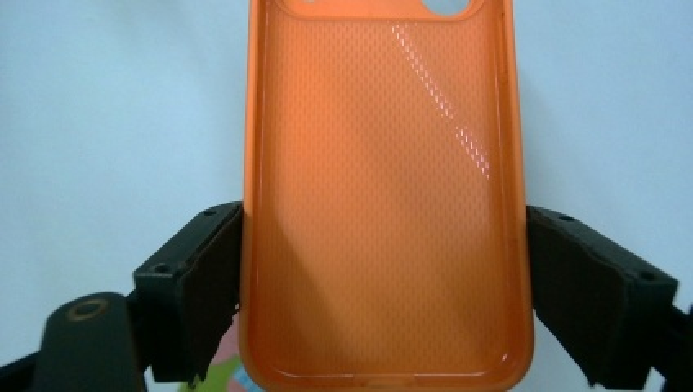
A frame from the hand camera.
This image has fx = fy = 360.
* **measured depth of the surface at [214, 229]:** 7.4 cm.
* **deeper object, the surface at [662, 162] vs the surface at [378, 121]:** The surface at [662, 162].
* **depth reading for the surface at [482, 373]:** 8.3 cm.
